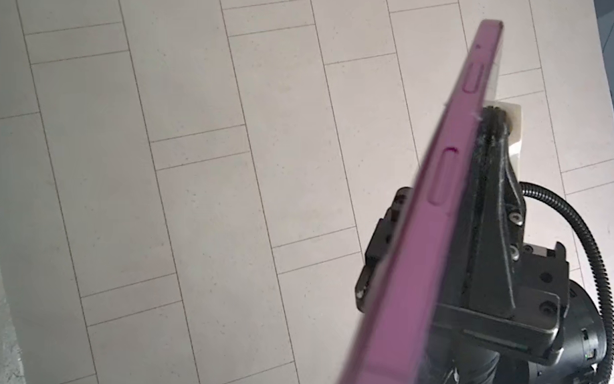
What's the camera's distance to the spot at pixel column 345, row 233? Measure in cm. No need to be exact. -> 69 cm
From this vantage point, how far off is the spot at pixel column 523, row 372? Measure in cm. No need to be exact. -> 26 cm
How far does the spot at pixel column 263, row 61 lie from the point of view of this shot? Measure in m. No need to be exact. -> 0.68 m
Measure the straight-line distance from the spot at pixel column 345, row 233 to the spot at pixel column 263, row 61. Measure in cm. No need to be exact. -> 27 cm
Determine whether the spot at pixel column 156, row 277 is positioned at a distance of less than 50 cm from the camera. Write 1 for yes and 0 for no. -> 0
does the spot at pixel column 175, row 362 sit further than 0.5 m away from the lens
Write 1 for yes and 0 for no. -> 1
